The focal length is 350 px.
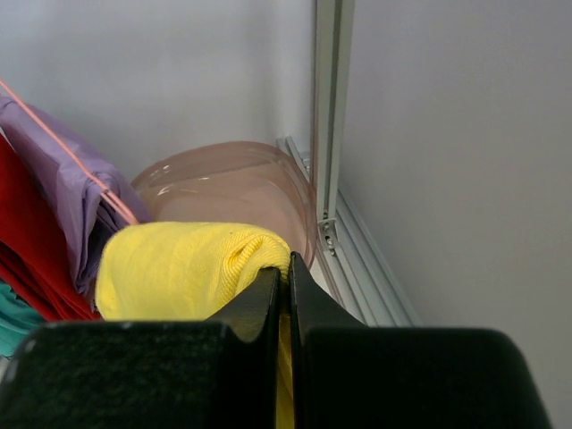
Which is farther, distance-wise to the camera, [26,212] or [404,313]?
[404,313]

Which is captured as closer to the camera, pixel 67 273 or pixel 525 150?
pixel 525 150

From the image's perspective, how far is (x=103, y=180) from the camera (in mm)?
411

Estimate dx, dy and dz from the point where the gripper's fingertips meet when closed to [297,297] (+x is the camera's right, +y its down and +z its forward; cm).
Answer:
(0.3, 0.5, -5.4)

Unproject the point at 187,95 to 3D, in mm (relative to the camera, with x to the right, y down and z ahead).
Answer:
(-213, -253, 722)

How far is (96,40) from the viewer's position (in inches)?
23.81

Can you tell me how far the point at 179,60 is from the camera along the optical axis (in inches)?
26.28

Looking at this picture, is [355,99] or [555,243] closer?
[555,243]

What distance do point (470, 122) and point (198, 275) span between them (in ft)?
1.13

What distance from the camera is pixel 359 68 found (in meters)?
0.59

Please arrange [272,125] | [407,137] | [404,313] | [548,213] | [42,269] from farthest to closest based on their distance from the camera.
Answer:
1. [272,125]
2. [404,313]
3. [407,137]
4. [42,269]
5. [548,213]

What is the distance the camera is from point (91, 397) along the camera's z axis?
0.03 meters

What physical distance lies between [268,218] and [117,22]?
1.441ft

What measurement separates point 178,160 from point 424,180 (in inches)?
20.27

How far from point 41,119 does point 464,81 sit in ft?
1.76

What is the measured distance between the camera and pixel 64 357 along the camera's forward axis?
0.03 m

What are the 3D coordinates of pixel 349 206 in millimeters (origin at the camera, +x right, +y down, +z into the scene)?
(127, -23, 745)

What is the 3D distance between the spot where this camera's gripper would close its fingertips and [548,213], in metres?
0.28

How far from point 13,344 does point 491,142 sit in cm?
66.4

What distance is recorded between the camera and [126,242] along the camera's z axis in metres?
0.23

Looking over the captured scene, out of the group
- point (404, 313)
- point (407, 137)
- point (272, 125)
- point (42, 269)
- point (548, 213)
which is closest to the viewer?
point (548, 213)

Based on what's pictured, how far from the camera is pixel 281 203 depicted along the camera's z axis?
74.0cm

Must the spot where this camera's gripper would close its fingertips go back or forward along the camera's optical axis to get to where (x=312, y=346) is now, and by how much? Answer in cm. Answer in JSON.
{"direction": "back", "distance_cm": 11.2}

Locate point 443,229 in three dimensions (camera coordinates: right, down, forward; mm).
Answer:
(205, 16, 465)

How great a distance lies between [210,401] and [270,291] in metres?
0.07

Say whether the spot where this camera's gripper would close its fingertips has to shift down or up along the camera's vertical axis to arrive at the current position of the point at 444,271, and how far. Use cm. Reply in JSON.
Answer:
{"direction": "down", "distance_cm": 5.9}

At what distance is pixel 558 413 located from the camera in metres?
0.35
